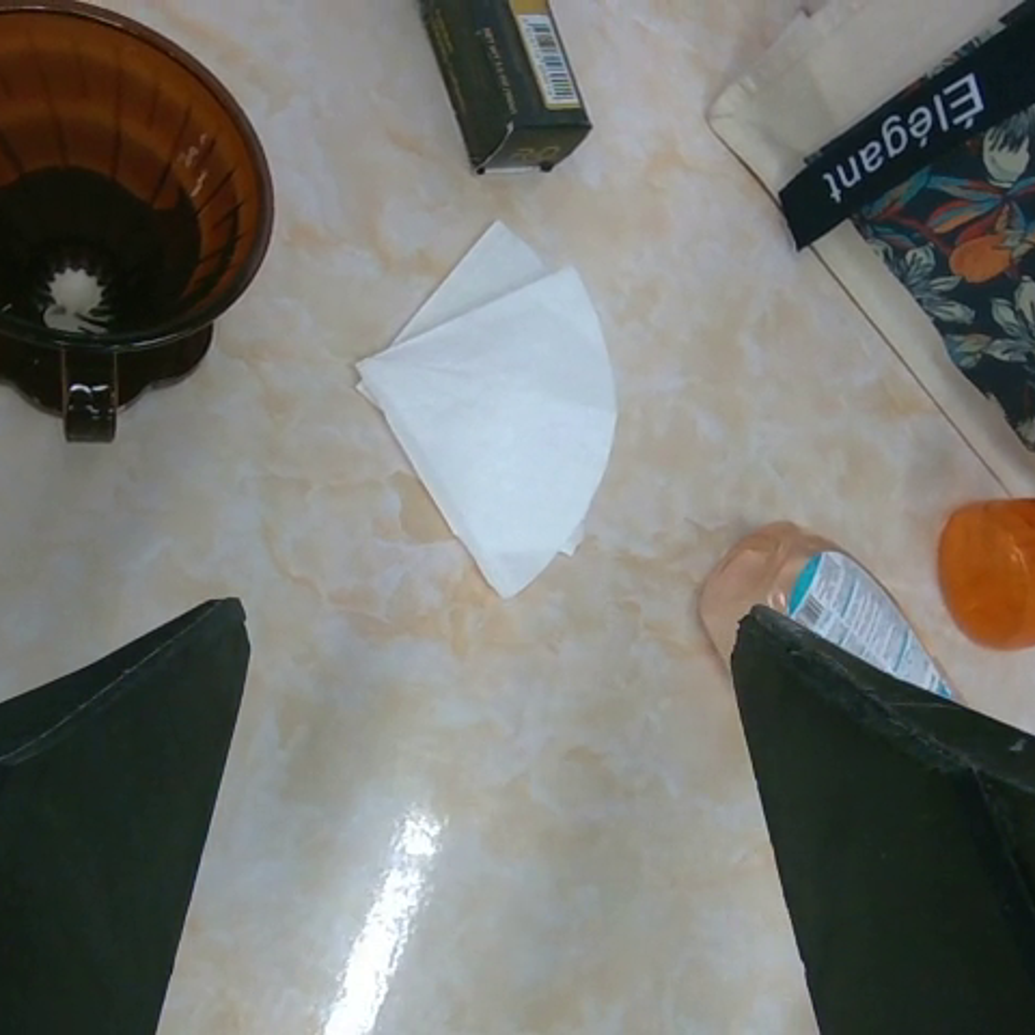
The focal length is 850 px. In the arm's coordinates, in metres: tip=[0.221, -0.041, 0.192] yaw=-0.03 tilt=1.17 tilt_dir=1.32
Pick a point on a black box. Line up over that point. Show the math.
Black box: pixel (499, 48)
Where the gripper would land: (257, 680)
Error right in the image ≈ 0.074 m
Error up in the image ≈ 0.268 m
Image right, in the arm's axes = (cos(yaw), sin(yaw)) = (cos(-0.03), sin(-0.03)) = (1.000, -0.030)
Image up, in the arm's axes = (-sin(yaw), cos(yaw)) = (0.030, 1.000)
Move = error right * image right + error up * image up = 0.074 * (1.000, -0.030) + 0.268 * (0.030, 1.000) = (0.082, 0.266) m
Target = tip + move = (0.221, -0.041) + (0.082, 0.266) = (0.303, 0.225) m
Distance to move = sqrt(0.082^2 + 0.266^2) = 0.278 m
Lined up before moving (within 0.02 m)? 0.278 >= 0.02, so no
